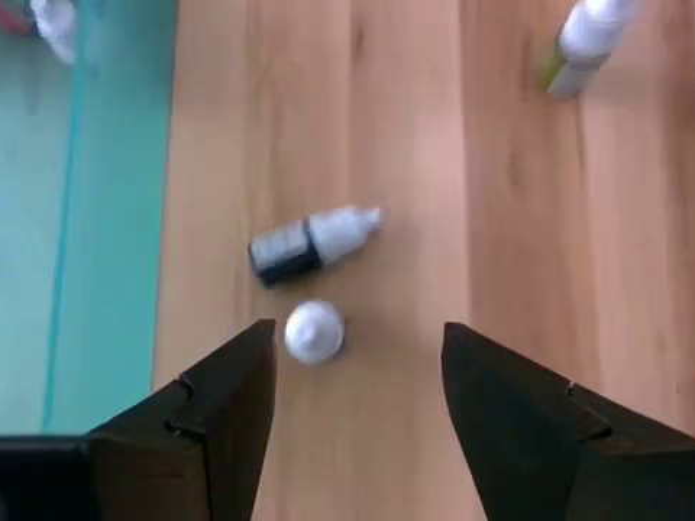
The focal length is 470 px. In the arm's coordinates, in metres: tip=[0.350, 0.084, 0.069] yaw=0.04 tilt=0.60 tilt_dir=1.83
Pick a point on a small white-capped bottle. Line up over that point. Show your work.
Small white-capped bottle: at (313, 335)
Spot straight below the gripper: (379, 357)
Gap right in the image ≈ -0.018 m
Gap up in the image ≈ 0.005 m
Image right, in the arm's axes = (cos(yaw), sin(yaw)) = (cos(0.04), sin(0.04)) = (0.999, 0.040)
Image up, in the arm's axes = (-sin(yaw), cos(yaw)) = (-0.040, 0.999)
Move = gap right · image right + gap up · image up = -0.018 · (0.999, 0.040) + 0.005 · (-0.040, 0.999) = (-0.018, 0.004) m
Target = tip + move = (0.350, 0.084) + (-0.018, 0.004) = (0.332, 0.088) m
Distance to move = √((-0.018)² + 0.004²) = 0.018 m
Lined up to begin with (within 0.02 m)? 0.018 < 0.02, so yes
